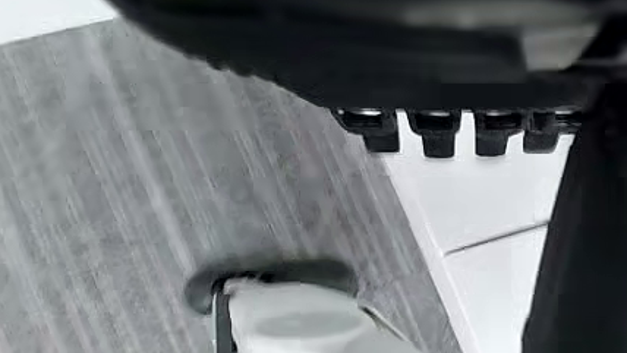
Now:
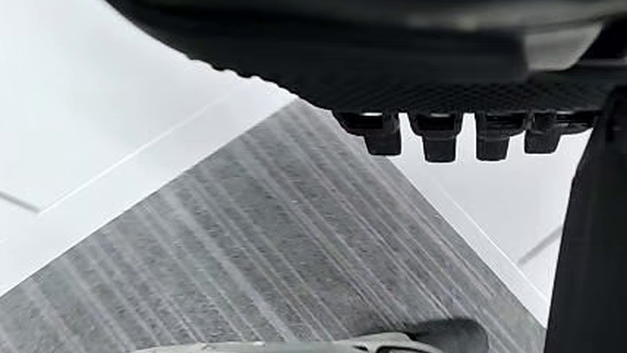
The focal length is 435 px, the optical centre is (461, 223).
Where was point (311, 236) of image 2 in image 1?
[232, 135]
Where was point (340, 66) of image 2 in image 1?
on the gripper
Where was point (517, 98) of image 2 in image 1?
on the gripper
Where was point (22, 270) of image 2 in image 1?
out of view
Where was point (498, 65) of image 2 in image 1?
on the gripper
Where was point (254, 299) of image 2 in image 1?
[142, 181]
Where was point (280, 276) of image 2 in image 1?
[182, 166]
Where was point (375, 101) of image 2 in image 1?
on the gripper
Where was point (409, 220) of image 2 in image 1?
[349, 158]
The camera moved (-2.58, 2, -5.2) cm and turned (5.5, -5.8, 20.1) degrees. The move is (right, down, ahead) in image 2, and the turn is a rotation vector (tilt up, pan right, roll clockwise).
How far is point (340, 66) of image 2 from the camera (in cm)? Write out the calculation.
Match in image 1: it moves with the camera, so can't triangulate
Depth ≈ 6.2 cm
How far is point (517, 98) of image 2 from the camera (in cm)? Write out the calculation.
Match in image 1: it moves with the camera, so can't triangulate
Depth ≈ 6.6 cm
